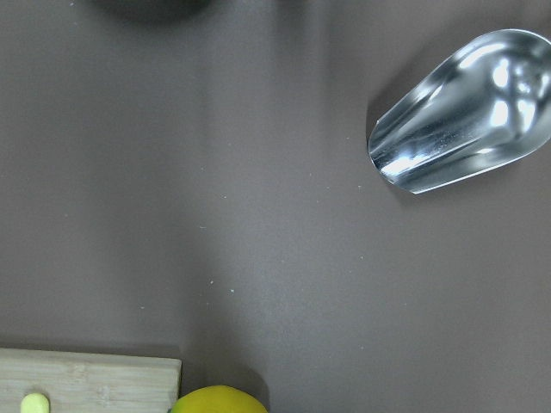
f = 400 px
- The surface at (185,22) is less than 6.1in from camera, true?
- No
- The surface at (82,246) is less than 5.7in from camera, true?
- No
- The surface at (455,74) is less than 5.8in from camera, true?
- No
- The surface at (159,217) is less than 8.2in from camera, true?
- No
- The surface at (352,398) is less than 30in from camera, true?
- Yes
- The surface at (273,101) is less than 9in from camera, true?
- No
